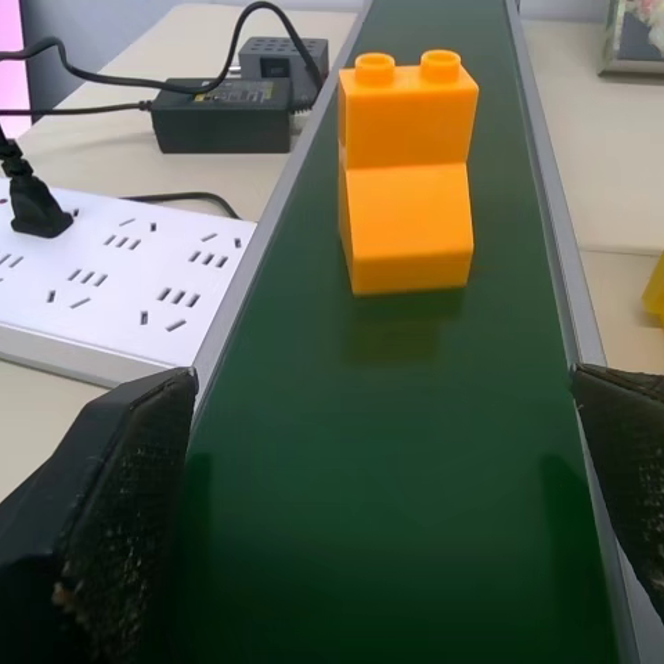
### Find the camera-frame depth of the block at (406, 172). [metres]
0.135 m

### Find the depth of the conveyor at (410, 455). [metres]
0.106 m

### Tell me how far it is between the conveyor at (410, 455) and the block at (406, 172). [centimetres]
7.0 cm

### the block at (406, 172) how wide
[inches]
1.3 in

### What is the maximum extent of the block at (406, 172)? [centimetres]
5.4 cm

